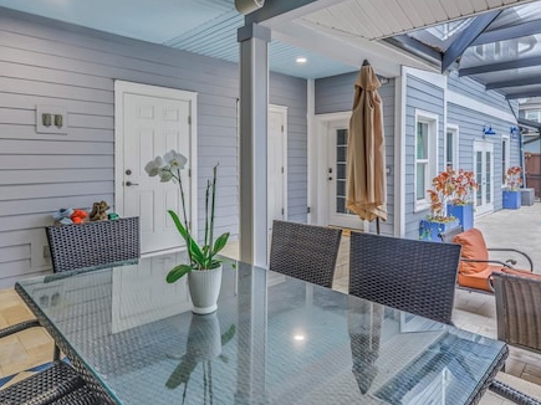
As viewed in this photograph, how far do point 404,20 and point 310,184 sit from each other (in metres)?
3.40

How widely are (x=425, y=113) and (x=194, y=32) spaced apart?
3769 millimetres

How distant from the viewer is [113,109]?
13.7 ft

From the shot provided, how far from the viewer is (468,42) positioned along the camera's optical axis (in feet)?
14.2

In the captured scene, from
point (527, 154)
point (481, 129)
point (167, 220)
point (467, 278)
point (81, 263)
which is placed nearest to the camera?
point (81, 263)

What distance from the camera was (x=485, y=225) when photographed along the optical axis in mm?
7393

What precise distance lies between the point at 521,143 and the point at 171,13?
1206cm

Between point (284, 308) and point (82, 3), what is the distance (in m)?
3.42

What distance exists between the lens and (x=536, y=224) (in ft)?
24.4

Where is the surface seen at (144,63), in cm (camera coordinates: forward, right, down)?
(440, -151, -169)

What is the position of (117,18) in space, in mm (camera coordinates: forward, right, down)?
(3677, -1546, -1886)

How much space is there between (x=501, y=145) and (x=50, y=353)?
35.8 feet

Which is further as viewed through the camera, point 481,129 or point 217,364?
point 481,129

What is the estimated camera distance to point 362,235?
1.82m

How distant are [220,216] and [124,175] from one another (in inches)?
57.2

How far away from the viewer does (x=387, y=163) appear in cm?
519

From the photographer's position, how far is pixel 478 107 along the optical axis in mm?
7635

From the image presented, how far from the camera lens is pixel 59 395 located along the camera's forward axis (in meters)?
1.26

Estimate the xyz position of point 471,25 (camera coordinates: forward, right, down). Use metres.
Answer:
(4.13, 2.46, -2.16)

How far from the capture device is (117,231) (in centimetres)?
237

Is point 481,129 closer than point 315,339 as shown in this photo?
No

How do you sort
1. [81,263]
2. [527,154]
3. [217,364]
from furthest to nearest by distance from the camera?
[527,154], [81,263], [217,364]

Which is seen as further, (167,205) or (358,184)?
(167,205)
